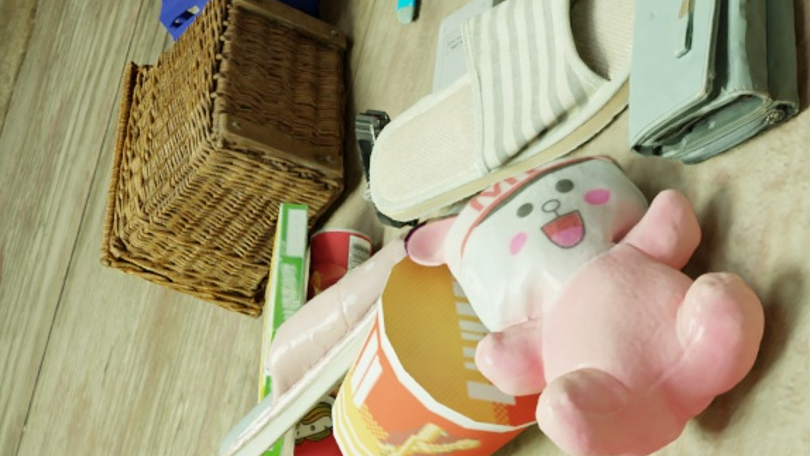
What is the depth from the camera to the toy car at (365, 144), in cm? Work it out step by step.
Edge pixels: (367, 110), (398, 228)
True size across the line of sight ~ 9.4 cm
Size in pixels = sqrt((398 - 367)**2 + (228 - 110)**2) = 122 px
Focal length ~ 1290 px
Depth = focal length * true size / size in pixels = 1290 * 9.4 / 122 = 99.4 cm
